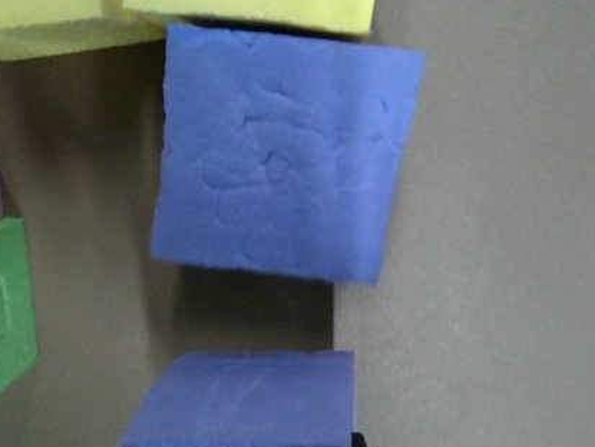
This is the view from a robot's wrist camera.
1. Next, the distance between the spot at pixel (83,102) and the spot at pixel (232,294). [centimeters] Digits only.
8.7
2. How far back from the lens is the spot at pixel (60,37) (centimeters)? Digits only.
15.9
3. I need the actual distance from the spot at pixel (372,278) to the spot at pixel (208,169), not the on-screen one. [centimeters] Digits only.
5.0
